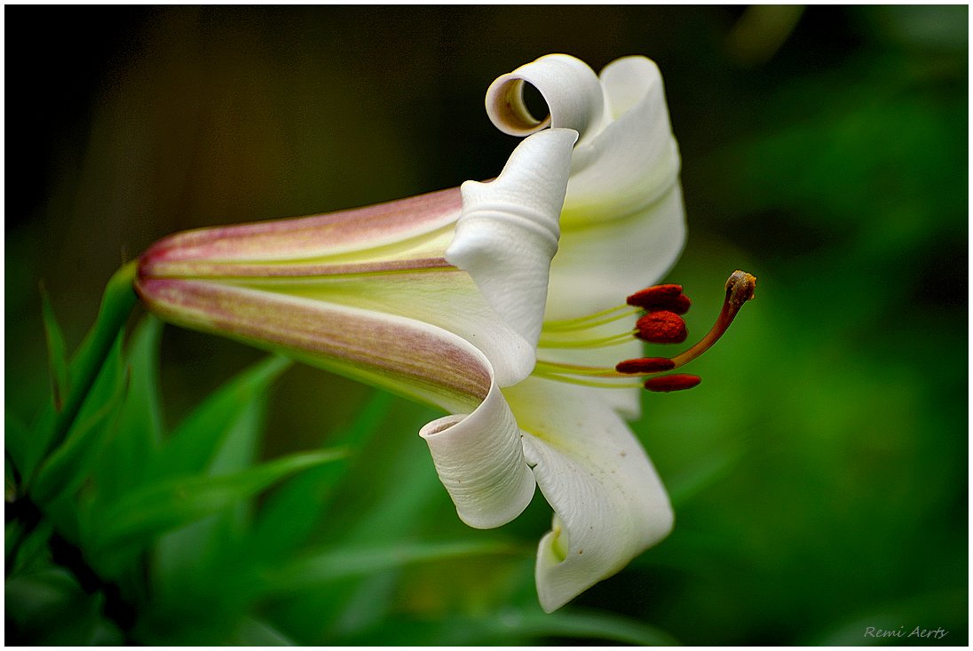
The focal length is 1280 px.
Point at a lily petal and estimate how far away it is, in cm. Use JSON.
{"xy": [331, 339], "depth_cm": 31.2}
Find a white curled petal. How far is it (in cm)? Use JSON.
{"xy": [429, 307], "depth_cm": 30.7}
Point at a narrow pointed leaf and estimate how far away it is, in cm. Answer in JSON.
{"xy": [375, 559], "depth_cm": 37.5}
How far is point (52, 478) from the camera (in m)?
0.323
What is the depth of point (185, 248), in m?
0.329
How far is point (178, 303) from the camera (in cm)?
32.3
